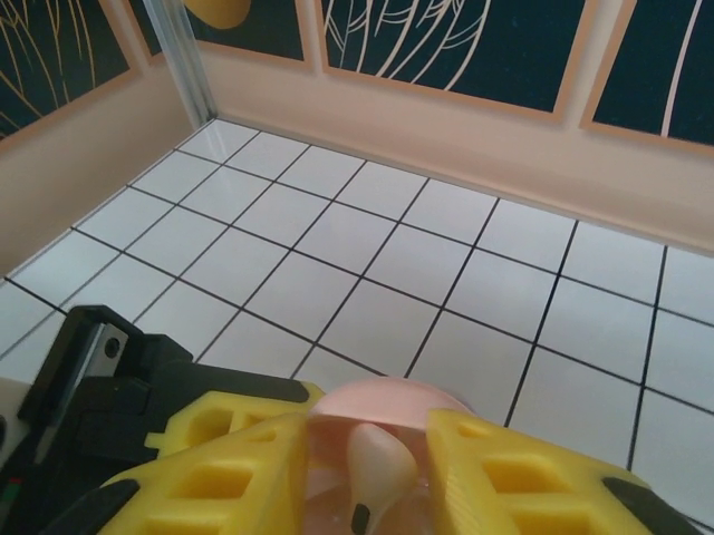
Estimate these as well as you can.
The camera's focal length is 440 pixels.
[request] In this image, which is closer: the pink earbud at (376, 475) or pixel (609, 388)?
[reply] pink earbud at (376, 475)
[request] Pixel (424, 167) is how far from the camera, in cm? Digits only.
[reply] 64.1
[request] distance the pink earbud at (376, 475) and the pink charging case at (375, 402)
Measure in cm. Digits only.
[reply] 1.4
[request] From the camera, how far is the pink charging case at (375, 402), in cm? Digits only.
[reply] 9.3
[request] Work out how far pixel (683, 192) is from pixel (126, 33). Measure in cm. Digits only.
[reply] 77.6
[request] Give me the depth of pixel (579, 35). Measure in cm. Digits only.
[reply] 44.0
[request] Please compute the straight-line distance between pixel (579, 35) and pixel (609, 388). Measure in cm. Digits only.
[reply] 34.9
